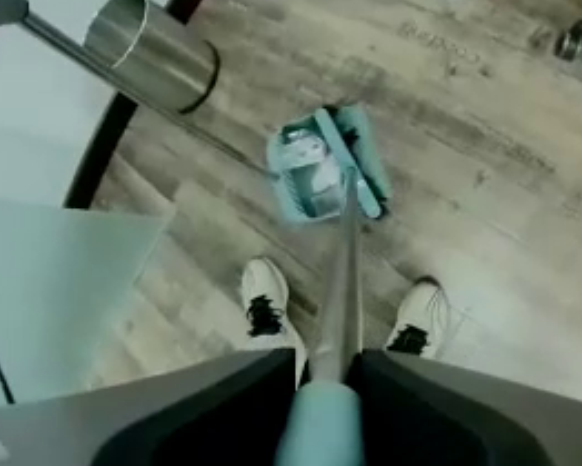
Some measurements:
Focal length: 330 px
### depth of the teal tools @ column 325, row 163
Approximately 0.702 metres.

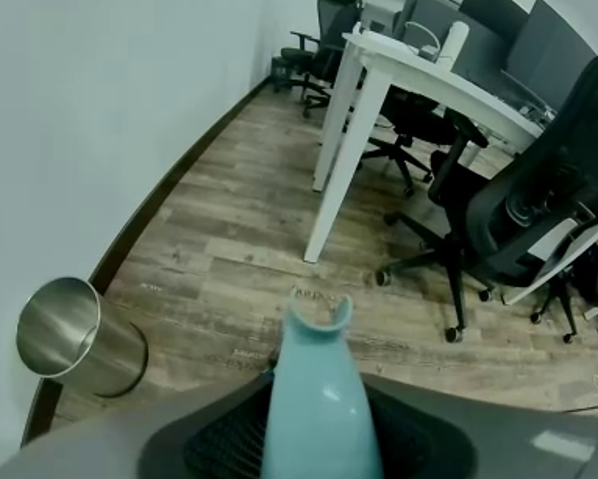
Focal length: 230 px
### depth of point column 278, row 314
Approximately 0.749 metres.

